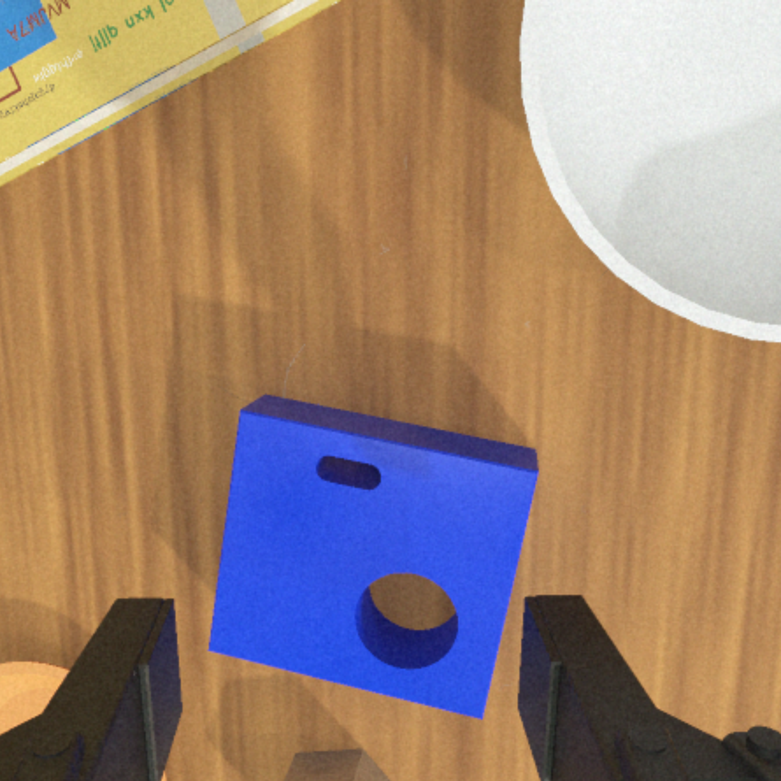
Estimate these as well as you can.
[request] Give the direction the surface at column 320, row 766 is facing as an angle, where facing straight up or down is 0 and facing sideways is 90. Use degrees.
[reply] 90
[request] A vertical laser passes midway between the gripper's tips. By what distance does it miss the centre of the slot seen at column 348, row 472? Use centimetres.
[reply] 2.4
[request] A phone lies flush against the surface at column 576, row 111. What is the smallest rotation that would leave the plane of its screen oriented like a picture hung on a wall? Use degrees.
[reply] 37
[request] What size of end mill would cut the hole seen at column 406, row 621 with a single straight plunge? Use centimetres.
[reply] 2.3
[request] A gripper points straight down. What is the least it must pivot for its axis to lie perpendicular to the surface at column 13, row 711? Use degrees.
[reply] 0
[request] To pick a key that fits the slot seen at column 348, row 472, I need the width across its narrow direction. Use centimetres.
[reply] 0.6
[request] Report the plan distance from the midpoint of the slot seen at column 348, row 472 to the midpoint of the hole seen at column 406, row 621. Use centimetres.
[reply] 3.6
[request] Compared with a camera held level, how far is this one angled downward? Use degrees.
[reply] 77
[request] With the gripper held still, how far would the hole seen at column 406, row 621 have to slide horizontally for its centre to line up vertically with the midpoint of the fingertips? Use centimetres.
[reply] 1.2
